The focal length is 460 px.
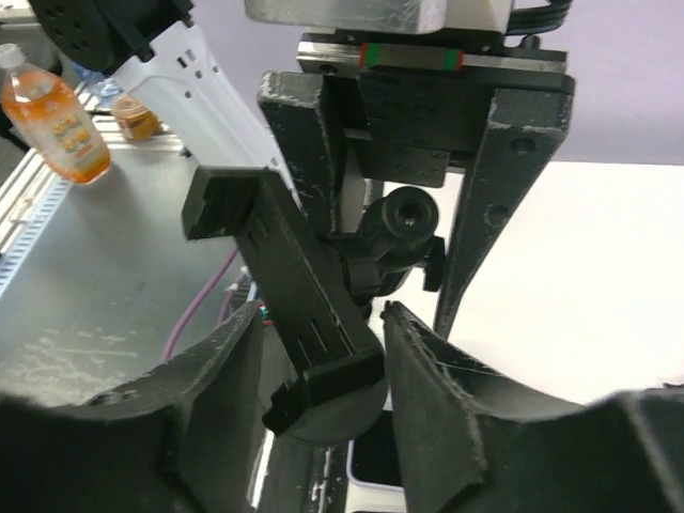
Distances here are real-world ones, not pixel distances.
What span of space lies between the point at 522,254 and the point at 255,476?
1.288 ft

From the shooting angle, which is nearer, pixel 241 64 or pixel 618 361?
pixel 618 361

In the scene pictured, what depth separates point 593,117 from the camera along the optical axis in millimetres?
660

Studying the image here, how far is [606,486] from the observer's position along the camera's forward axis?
38 mm

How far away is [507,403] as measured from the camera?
2.72 inches

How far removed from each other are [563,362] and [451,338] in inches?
4.56

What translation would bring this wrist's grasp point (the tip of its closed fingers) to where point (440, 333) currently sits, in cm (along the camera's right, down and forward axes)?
(4.8, 1.6, 4.8)

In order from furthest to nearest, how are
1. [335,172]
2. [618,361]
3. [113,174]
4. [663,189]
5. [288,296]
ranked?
[113,174] > [663,189] > [618,361] > [335,172] > [288,296]

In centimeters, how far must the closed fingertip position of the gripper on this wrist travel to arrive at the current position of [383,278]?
2.4

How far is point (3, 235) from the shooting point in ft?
2.150

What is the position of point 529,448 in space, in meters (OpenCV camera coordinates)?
(0.019, 0.020, 0.048)

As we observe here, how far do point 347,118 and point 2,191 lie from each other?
774mm

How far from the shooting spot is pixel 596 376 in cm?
47.6

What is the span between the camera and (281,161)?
1.339ft

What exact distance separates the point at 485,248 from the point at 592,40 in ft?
1.788

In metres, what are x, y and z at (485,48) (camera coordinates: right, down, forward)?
(0.041, -0.060, 0.134)

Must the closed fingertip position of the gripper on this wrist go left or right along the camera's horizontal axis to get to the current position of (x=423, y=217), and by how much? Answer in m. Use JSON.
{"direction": "right", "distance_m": 0.032}

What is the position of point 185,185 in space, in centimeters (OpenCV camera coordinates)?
(-23.6, -10.7, 68.8)

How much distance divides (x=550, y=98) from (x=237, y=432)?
11.8cm

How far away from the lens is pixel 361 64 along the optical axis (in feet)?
0.450

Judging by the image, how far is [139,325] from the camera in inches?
21.65

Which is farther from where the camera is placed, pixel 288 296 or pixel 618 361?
pixel 618 361

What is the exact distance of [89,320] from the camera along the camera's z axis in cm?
55.9

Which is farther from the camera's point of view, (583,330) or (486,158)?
(583,330)

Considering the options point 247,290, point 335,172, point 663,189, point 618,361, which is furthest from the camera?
point 663,189

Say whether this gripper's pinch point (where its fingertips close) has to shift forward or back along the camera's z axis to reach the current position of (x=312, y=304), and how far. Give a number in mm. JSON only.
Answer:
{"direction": "back", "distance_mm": 26}

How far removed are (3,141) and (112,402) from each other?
2575 millimetres
